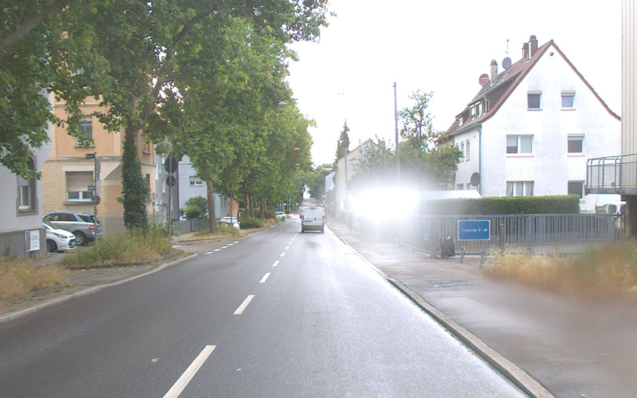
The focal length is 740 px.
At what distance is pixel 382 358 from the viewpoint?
8294mm

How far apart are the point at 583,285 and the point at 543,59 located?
38.1 m

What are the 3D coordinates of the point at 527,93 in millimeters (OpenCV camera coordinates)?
(13520, -6490, 47845)

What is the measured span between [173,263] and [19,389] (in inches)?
685

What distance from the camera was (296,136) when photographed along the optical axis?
74.7 m

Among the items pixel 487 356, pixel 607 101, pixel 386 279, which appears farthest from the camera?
pixel 607 101

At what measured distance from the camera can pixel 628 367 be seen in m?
7.17

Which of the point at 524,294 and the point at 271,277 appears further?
the point at 271,277

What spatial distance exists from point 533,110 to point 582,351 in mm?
41814

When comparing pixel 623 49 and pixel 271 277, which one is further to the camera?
pixel 623 49

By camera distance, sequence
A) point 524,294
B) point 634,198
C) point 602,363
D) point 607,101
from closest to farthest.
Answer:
1. point 602,363
2. point 524,294
3. point 634,198
4. point 607,101

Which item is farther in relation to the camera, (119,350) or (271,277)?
(271,277)

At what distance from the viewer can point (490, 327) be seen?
10111 mm

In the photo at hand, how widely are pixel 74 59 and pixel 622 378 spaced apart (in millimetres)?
16747

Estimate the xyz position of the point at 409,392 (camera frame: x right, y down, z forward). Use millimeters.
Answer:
(832, 1681, 6698)

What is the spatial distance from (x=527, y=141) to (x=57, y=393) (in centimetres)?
4472

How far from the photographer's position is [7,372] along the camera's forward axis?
7455mm

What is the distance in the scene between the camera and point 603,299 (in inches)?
427

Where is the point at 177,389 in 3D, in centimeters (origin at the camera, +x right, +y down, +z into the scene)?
(-128, 165, 673)

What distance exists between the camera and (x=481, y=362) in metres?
8.13

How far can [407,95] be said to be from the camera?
4886 centimetres

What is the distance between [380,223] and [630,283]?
113 feet

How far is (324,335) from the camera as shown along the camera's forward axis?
398 inches
